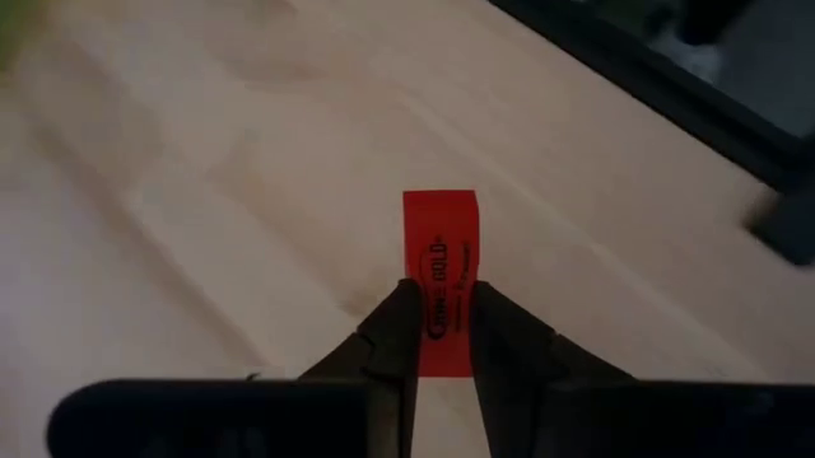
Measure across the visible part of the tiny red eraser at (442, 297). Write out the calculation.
Physical span ≈ 4.7 cm
Opposite edges: (440, 190), (445, 377)
Span in pixels = √((445 - 440)² + (377 - 190)²) = 187 px
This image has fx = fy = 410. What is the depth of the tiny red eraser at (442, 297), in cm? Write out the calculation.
Distance = focal length · physical span / span in pixels = 410 · 4.7 / 187 = 10.3 cm
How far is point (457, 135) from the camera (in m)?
0.187
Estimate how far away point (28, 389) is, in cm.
21.5
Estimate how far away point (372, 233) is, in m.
0.189
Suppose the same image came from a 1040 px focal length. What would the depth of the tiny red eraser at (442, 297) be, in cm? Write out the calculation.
Distance = focal length · physical span / span in pixels = 1040 · 4.7 / 187 = 26.1 cm
